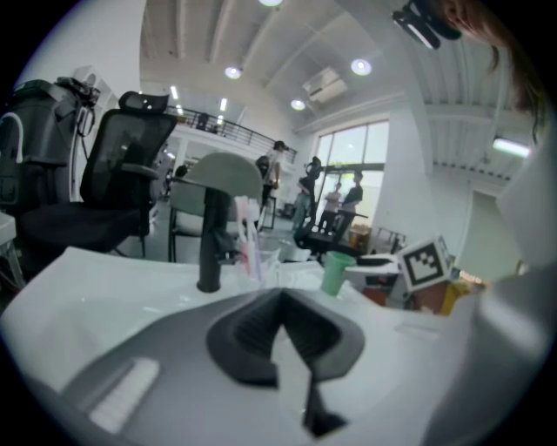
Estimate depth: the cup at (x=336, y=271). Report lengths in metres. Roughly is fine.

~0.28 m

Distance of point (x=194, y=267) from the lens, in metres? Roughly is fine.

~0.25 m

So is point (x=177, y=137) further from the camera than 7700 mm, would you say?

no

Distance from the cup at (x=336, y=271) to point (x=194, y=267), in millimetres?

~322 mm

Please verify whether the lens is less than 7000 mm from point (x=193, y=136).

yes

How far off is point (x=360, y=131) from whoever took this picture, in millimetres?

~3754 mm

